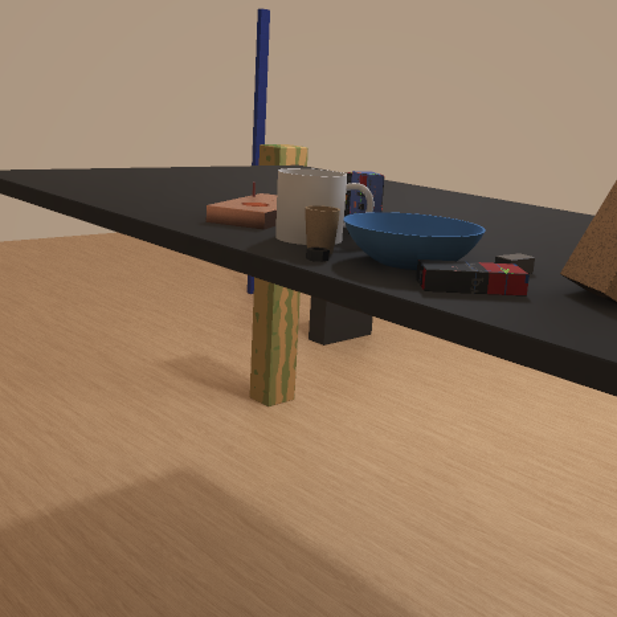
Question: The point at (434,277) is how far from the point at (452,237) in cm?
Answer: 8

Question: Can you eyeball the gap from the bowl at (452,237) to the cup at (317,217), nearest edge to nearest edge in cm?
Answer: 1

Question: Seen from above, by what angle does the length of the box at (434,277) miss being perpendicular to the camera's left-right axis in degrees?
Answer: 87

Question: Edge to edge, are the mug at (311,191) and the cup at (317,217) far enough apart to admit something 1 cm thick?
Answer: Yep

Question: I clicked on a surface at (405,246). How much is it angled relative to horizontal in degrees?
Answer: 58

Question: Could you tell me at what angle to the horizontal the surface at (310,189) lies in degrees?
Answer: 90

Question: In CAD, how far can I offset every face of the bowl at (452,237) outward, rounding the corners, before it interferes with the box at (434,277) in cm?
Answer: 2

